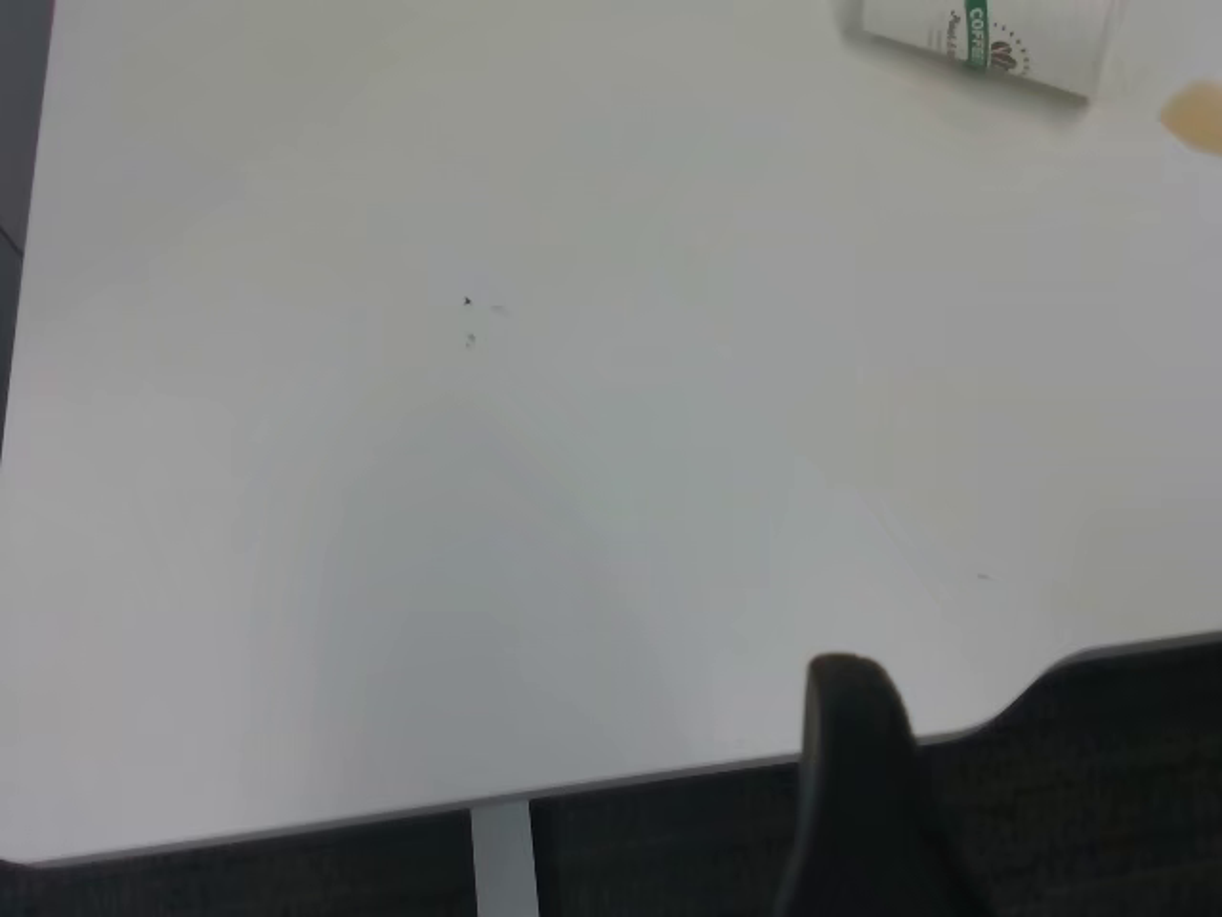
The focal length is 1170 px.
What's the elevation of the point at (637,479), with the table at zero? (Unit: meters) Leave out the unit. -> 0.000
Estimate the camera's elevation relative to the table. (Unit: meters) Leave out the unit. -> 0.457
